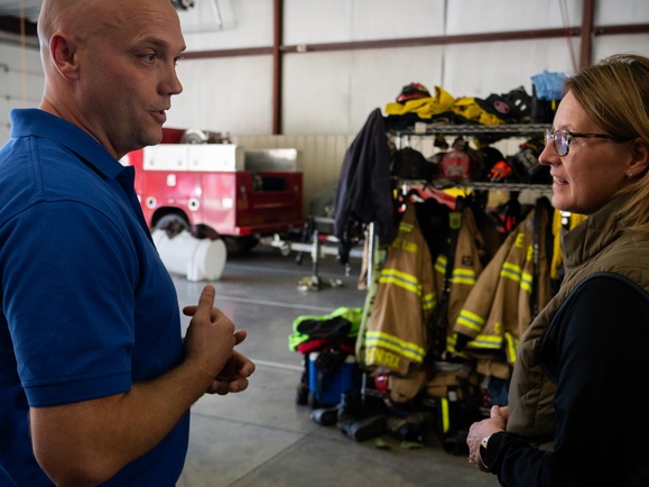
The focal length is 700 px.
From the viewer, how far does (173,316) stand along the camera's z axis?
122cm

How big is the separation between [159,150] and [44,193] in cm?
1218

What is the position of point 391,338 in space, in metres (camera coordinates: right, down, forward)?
(0.46, 0.65, 4.81)

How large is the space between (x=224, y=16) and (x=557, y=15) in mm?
7427

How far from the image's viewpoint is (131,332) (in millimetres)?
1006

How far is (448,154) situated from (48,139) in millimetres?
4175

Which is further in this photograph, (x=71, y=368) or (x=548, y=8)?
(x=548, y=8)

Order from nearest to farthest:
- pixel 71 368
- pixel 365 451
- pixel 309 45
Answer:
pixel 71 368 → pixel 365 451 → pixel 309 45

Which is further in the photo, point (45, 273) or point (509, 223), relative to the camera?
point (509, 223)

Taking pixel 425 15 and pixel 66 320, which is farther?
pixel 425 15

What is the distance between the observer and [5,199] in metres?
1.00

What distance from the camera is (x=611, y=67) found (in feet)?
4.38

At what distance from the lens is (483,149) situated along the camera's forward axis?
17.4 ft

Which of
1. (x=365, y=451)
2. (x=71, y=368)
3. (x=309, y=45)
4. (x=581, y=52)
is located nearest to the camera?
(x=71, y=368)

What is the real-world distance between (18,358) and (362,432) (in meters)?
3.97

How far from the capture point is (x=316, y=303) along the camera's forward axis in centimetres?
917

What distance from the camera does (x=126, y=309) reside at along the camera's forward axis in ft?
3.34

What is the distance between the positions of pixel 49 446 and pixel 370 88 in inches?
565

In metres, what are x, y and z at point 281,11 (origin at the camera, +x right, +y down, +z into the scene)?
(-0.94, -5.06, 15.66)

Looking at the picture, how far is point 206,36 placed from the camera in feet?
54.8

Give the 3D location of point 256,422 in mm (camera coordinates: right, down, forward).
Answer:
(-498, 1302, 5033)

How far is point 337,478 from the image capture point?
4126 mm

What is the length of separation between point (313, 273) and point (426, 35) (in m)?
5.72
